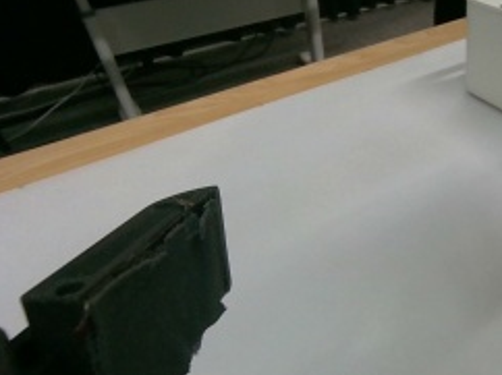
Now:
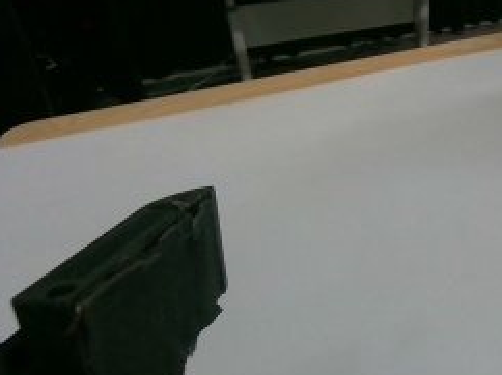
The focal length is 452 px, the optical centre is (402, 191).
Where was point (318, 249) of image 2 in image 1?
out of view
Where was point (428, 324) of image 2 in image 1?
out of view
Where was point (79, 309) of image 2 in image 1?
on the gripper
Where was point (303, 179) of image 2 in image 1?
hidden
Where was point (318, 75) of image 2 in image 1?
[154, 125]
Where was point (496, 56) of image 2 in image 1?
[354, 86]
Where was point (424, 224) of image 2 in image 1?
[243, 347]
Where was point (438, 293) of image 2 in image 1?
out of view
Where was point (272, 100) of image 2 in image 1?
[83, 176]
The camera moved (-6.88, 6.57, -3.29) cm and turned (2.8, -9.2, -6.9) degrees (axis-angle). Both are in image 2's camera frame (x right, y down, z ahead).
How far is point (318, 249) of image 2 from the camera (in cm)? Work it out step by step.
In image 1: out of view, so can't triangulate
Estimated depth ≈ 26.1 cm
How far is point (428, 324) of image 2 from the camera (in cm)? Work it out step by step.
In image 1: out of view, so can't triangulate
Estimated depth ≈ 21.8 cm
